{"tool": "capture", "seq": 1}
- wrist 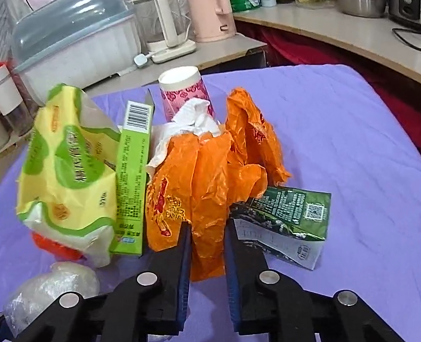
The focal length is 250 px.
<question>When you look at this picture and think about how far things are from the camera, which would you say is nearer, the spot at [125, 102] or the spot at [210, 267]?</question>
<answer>The spot at [210, 267].</answer>
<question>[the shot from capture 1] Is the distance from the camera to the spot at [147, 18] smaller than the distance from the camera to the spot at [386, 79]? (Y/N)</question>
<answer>N.</answer>
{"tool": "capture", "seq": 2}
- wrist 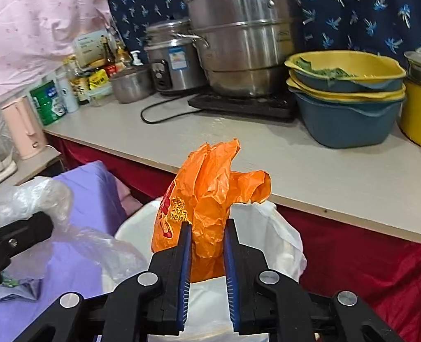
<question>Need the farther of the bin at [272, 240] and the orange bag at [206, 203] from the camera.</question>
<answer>The bin.</answer>
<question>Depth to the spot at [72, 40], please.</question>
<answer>1072 mm.</answer>
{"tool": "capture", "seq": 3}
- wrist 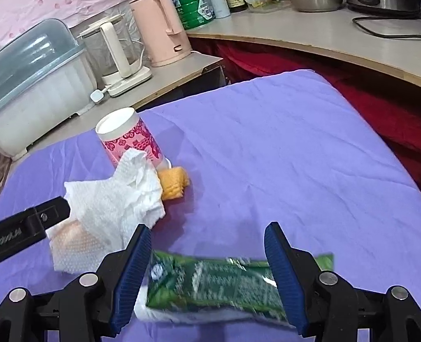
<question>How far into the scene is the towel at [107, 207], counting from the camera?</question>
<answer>226 mm.</answer>
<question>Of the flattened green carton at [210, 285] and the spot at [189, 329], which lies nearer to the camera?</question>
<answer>The flattened green carton at [210, 285].</answer>
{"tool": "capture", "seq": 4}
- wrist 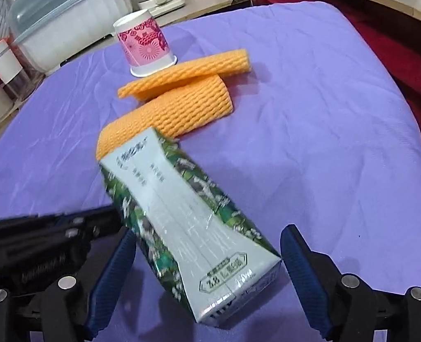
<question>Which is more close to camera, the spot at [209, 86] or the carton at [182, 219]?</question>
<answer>The carton at [182, 219].</answer>
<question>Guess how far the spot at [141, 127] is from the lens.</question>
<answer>220 mm.</answer>
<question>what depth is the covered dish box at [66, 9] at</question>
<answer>536 mm.</answer>
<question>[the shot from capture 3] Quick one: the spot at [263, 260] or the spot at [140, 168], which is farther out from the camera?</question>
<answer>The spot at [140, 168].</answer>
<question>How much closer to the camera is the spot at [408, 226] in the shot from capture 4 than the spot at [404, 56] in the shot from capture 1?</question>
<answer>226 mm.</answer>
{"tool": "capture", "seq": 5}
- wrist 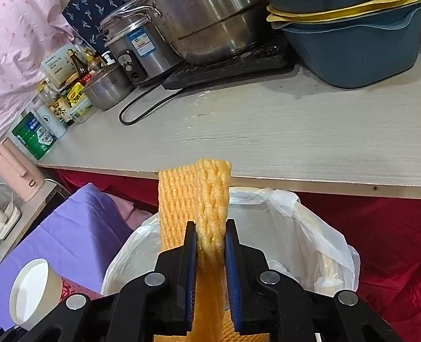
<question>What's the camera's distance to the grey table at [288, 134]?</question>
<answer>278 mm.</answer>
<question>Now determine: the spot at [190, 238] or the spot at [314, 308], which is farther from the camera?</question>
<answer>The spot at [190, 238].</answer>
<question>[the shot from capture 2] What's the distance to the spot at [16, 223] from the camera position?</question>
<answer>118 mm.</answer>
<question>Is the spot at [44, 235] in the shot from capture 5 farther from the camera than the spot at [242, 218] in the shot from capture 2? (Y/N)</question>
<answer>Y.</answer>
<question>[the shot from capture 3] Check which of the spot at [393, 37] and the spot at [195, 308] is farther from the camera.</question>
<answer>The spot at [393, 37].</answer>
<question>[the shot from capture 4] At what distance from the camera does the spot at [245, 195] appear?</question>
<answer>170 mm.</answer>
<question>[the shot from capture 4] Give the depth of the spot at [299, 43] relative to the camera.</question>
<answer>275 mm.</answer>
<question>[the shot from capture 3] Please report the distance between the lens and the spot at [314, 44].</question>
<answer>411 mm.</answer>
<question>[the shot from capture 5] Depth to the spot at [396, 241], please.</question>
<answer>358 mm.</answer>
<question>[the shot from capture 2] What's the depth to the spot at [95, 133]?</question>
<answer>720 mm.</answer>
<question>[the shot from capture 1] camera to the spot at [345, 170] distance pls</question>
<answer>244 mm.</answer>
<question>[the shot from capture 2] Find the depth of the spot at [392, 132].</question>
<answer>429 mm.</answer>
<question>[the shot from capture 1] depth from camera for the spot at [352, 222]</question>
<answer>201 mm.</answer>
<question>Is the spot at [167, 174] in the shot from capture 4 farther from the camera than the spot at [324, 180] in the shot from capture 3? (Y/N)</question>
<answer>N.</answer>
